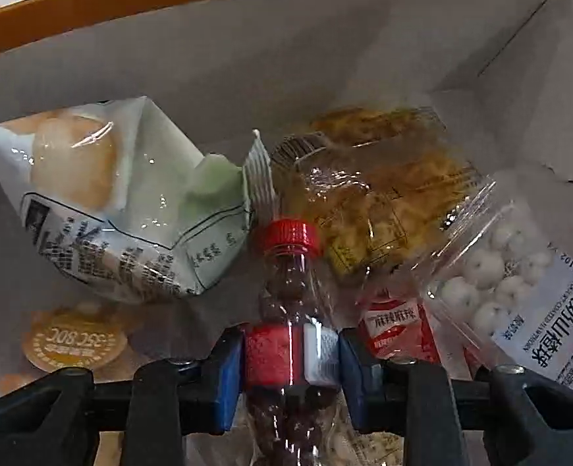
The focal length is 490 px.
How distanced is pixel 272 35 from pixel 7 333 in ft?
0.524

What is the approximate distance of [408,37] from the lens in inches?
8.07

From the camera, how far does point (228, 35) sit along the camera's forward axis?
0.165m

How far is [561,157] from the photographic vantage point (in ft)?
0.749

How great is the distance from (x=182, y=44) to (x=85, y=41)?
3.5 centimetres

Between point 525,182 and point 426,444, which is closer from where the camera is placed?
point 426,444

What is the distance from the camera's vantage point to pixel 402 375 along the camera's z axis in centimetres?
10.0

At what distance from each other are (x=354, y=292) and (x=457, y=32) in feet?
0.437

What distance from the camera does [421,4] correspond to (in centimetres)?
18.4

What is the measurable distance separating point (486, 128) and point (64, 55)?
0.748 ft

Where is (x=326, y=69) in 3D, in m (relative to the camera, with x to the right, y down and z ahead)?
(0.017, -0.072, 0.209)

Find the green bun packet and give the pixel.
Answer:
(110, 193)

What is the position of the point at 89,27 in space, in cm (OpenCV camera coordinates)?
(-6.1, -6.3, 13.3)

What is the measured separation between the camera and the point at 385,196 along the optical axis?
198 mm

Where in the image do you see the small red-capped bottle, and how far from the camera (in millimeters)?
[290, 311], 140 millimeters

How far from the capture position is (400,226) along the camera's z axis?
196mm

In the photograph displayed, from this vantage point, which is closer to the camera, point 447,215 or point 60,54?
point 60,54

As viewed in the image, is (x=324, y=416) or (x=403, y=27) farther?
(x=403, y=27)

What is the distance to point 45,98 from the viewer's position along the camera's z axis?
0.151 metres
